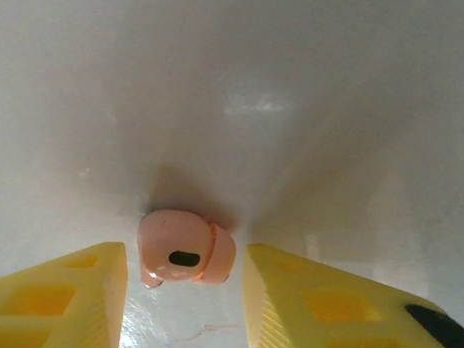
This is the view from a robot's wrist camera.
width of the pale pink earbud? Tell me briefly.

The pale pink earbud: about 2.1 cm.

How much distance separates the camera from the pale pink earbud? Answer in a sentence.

Its depth is about 8.2 cm.

